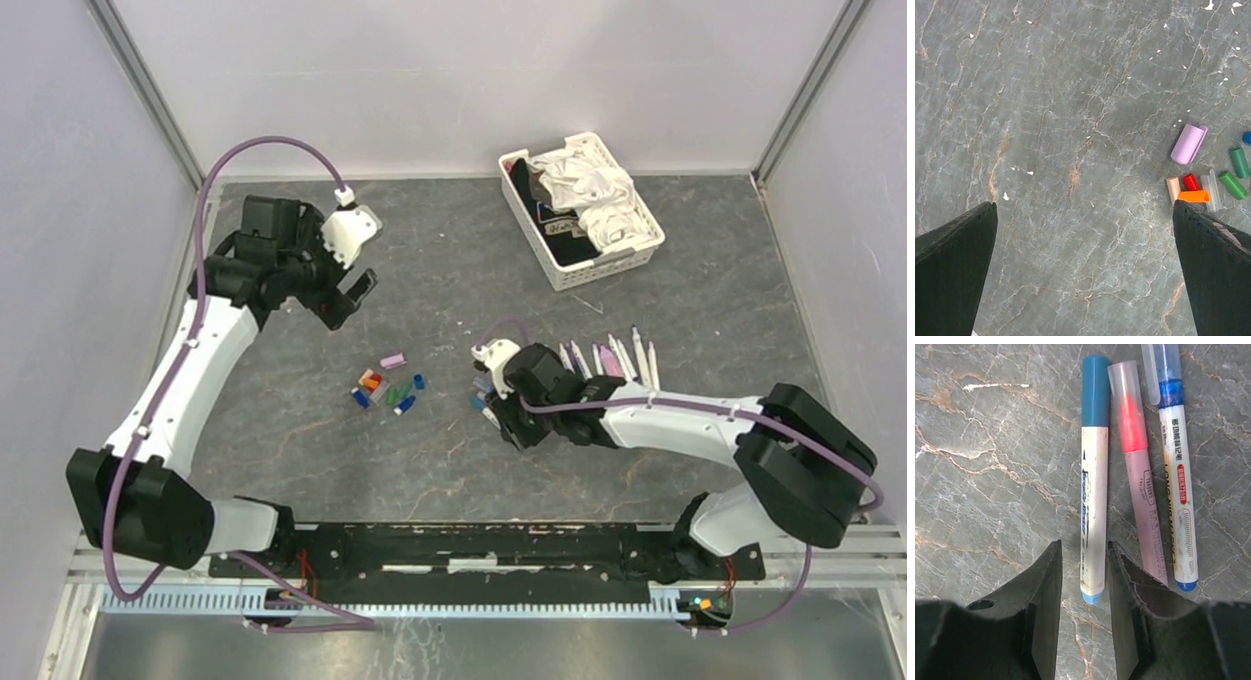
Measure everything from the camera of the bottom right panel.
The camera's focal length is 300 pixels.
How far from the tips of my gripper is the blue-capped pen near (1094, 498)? around 24 millimeters
